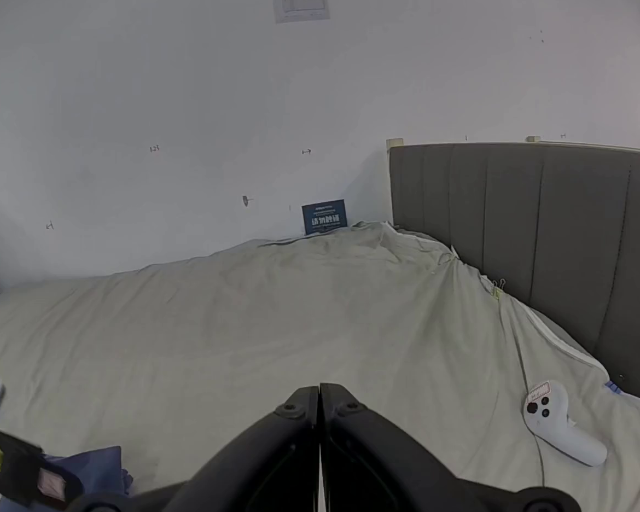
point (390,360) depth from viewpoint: 450 mm
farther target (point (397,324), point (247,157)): Point (247,157)
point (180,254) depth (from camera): 1243 mm
